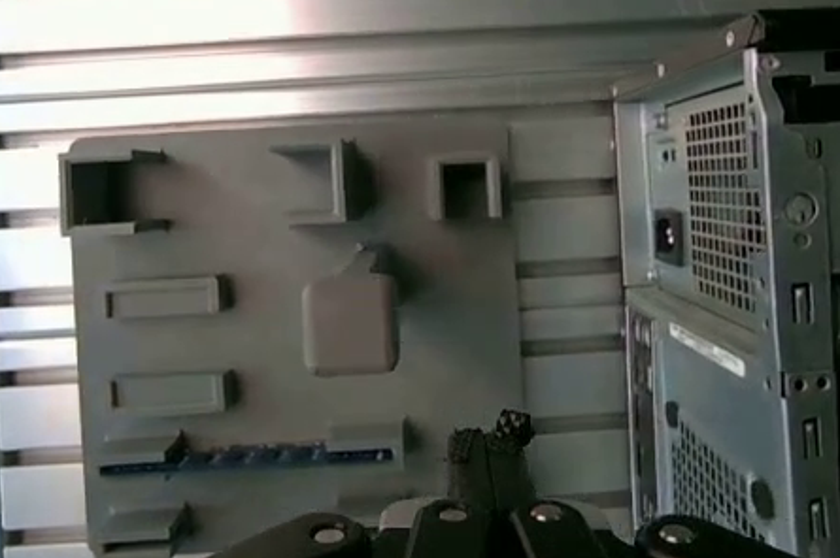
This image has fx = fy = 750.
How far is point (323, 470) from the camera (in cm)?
36.7
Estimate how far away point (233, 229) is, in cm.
36.8
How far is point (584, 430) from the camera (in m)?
0.38
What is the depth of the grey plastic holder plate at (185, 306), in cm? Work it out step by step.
True span ~ 21.6 cm
Opposite edges: (80, 349), (518, 321)
Apparent span = sqrt((518 - 80)**2 + (349 - 321)**2) = 439 px
Distance = focal length * true span / apparent span = 750 * 21.6 / 439 = 36.9 cm
